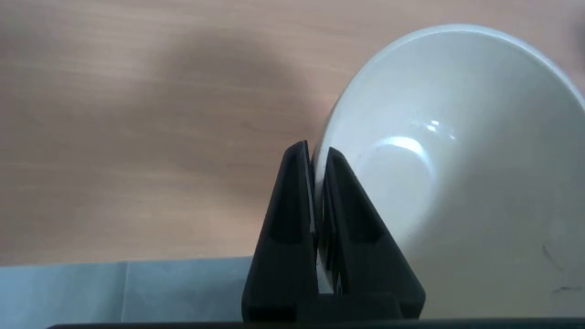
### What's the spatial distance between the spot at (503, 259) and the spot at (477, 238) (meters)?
0.015 meters

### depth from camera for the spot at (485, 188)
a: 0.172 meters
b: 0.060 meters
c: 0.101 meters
a

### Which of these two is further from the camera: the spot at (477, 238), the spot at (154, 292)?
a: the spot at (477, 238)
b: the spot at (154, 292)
b

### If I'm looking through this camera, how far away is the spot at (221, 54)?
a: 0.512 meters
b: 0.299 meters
b

